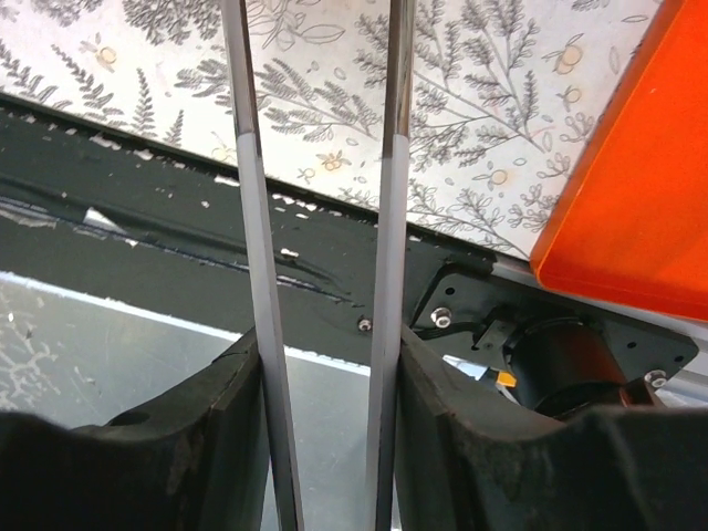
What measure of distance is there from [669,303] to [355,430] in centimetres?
25.6

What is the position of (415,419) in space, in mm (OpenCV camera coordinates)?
(11, 29, 91)

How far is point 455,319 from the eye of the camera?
1.085 ft

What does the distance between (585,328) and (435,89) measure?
0.186 metres

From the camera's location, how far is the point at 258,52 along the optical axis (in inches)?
9.38

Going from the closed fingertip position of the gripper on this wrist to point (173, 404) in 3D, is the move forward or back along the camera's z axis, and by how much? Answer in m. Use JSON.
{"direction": "back", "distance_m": 0.068}

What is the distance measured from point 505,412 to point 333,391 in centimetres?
31.8

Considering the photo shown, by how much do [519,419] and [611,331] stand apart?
30.3 cm

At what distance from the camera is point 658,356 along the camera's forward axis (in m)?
0.347

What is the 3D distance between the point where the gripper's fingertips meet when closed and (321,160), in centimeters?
14.7

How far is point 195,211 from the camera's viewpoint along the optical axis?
11.44 inches

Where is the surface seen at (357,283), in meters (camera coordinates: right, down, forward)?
(0.002, 0.012, 0.320)

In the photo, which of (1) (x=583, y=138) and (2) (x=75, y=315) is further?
(2) (x=75, y=315)

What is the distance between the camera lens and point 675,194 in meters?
0.281

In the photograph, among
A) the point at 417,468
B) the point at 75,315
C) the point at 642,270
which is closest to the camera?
the point at 417,468

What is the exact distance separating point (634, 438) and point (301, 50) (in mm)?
241

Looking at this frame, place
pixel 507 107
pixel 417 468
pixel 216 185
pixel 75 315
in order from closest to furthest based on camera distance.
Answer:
pixel 417 468 < pixel 507 107 < pixel 216 185 < pixel 75 315

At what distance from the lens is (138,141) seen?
0.268 m

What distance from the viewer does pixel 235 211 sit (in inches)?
11.44

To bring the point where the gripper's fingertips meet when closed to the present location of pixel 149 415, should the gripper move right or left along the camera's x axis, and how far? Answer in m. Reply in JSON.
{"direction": "left", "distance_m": 0.026}

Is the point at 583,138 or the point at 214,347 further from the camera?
the point at 214,347

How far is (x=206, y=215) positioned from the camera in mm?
292

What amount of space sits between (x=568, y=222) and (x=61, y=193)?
30.7cm

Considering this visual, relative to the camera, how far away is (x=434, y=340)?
339 millimetres

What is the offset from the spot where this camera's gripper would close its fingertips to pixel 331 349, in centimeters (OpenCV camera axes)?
(-1.0, 4.2, 20.4)

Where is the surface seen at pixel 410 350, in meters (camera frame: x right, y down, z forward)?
(0.013, 0.020, 0.113)
